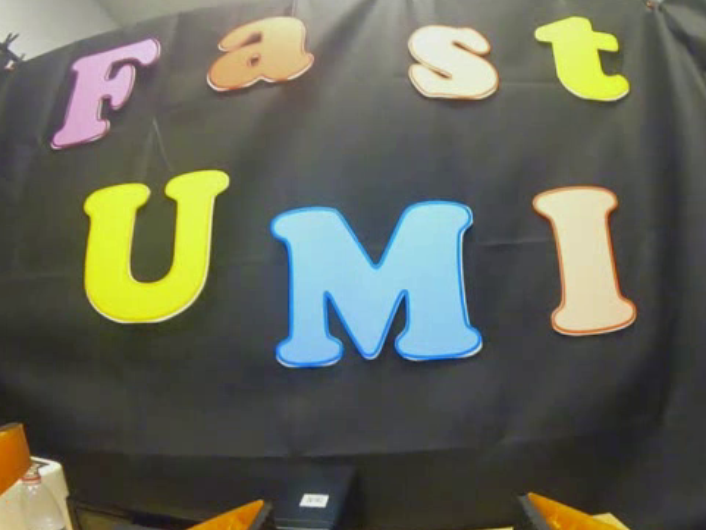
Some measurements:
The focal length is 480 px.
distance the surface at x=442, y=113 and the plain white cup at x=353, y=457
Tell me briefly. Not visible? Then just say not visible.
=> not visible
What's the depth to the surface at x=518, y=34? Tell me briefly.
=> Its depth is about 92 cm.
